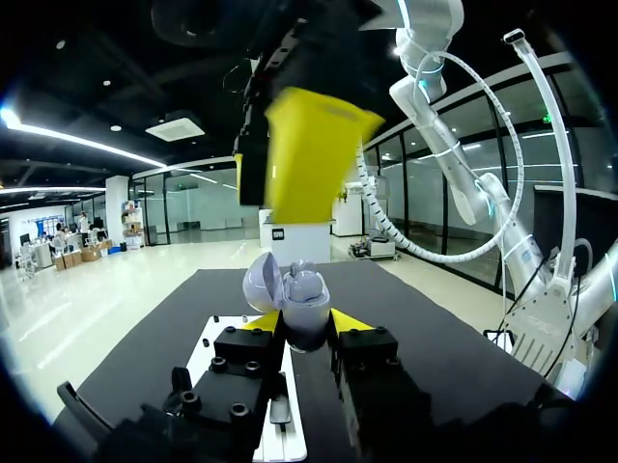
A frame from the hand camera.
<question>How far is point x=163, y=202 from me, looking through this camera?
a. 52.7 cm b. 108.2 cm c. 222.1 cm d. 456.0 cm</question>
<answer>d. 456.0 cm</answer>
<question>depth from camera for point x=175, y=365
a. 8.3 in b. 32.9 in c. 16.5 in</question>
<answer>a. 8.3 in</answer>
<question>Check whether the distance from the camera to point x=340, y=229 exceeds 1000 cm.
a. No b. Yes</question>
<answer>a. No</answer>
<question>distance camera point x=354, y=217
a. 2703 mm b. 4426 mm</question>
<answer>b. 4426 mm</answer>
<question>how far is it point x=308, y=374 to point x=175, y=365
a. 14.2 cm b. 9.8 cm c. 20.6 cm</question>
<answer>c. 20.6 cm</answer>
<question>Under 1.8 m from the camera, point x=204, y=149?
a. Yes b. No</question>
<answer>b. No</answer>
